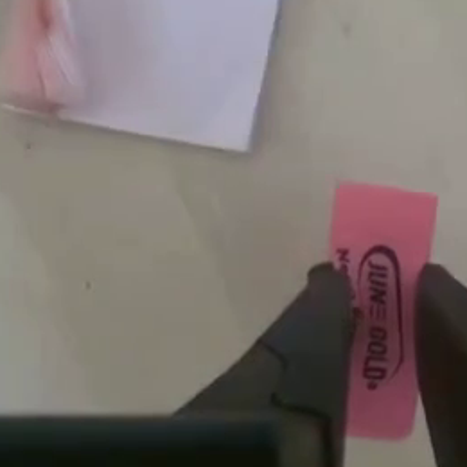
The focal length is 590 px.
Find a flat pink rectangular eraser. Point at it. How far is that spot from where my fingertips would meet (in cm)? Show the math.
Where the fingertips would meet: pixel (365, 295), depth ≈ 10.9 cm
Flat pink rectangular eraser: pixel (378, 304), depth ≈ 10.1 cm
Forward = object depth - fingertip depth = 10.1 - 10.9 = -0.8 cm
Right of the fingertips ≈ 0.1 cm
Down from the fingertips ≈ 0.0 cm
Total distance = √(forward² + right² + down²) = √((-0.8)² + 0.1² + 0.0²) = 0.8 cm
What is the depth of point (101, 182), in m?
0.175
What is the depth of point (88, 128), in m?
0.175
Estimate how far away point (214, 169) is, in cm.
17.5
